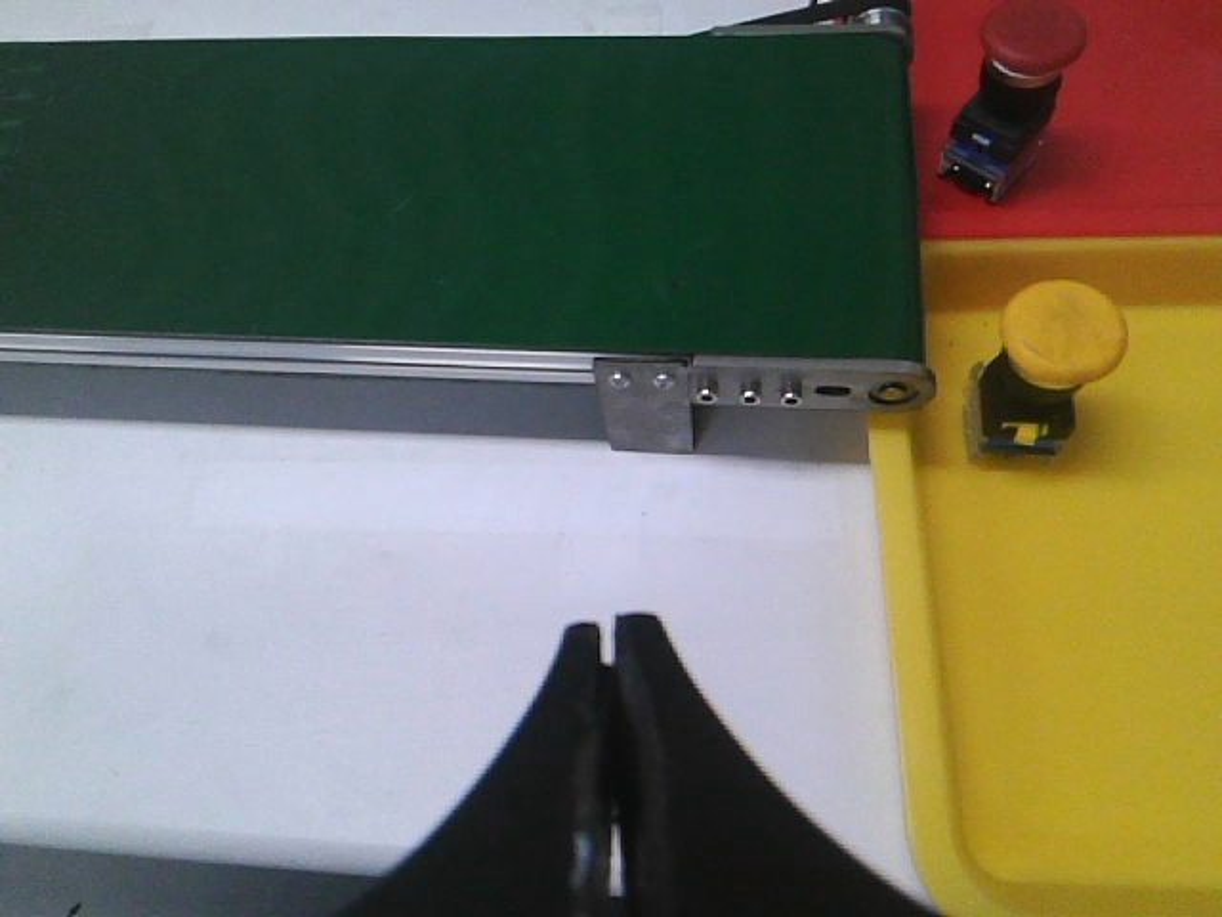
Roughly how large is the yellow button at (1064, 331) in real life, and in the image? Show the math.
Actual size ≈ 3.6 cm
Edges: (1064, 279), (1064, 386)
Apparent size = 386 - 279 = 107 px
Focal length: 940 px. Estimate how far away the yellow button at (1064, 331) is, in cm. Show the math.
Distance = focal length × actual size / apparent size = 940 × 3.6 / 107 = 31.6 cm
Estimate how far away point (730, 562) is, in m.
0.35
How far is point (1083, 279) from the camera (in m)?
0.37
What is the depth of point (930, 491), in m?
0.36
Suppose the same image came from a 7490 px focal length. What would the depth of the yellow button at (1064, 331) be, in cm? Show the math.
Distance = focal length × actual size / apparent size = 7490 × 3.6 / 107 = 252.0 cm
